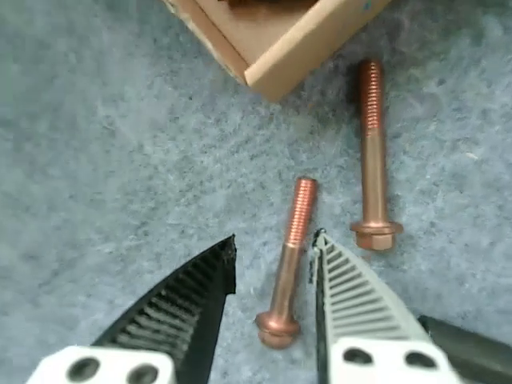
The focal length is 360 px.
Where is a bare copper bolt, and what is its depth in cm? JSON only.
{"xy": [278, 326], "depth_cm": 15.5}
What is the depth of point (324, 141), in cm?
15.5
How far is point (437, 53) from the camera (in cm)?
14.1
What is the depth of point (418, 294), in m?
0.15
